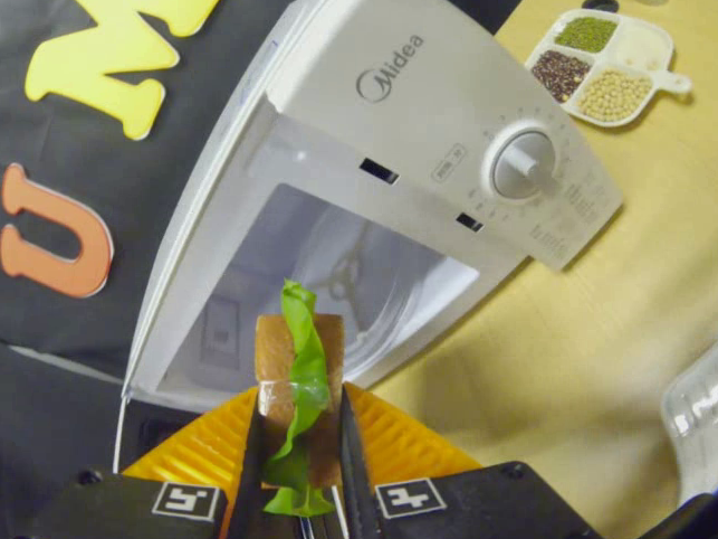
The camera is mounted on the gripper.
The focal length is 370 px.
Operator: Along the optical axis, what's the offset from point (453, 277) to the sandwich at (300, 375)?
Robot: Looks like -19.0 centimeters.
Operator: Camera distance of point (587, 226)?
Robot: 20.6 centimeters, roughly.
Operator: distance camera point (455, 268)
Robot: I'd estimate 30.8 centimeters.
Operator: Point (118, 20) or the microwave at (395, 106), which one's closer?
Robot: The microwave at (395, 106) is closer.
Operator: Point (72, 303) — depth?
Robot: 63.9 centimeters or so.
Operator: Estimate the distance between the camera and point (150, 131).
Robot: Around 46.9 centimeters.
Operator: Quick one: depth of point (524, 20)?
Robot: The camera is 32.8 centimeters from point (524, 20).
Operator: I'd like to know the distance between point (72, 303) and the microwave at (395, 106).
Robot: About 87.8 centimeters.
